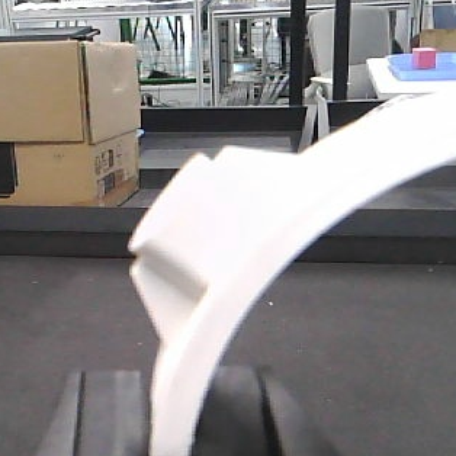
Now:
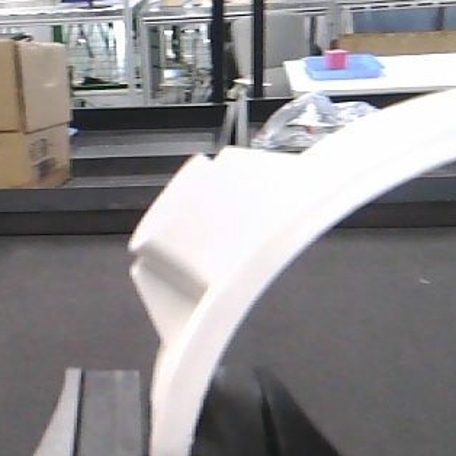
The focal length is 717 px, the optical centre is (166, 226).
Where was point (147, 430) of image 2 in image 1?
on the gripper
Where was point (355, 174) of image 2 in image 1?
moved
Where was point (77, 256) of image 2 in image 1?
hidden
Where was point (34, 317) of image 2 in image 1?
[95, 359]
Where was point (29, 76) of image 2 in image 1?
[96, 81]
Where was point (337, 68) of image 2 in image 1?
[426, 68]
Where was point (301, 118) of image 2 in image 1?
hidden
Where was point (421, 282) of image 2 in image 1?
out of view
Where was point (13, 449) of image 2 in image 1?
out of view
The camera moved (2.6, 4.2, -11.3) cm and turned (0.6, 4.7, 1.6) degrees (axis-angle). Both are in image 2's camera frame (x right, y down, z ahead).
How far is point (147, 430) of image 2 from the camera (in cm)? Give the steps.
Same point in image 1: it moves with the camera, so can't triangulate
Depth by eye ≈ 9.2 cm
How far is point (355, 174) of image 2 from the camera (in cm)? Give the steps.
Same point in image 1: it moved, so can't triangulate
Depth by eye ≈ 8.5 cm
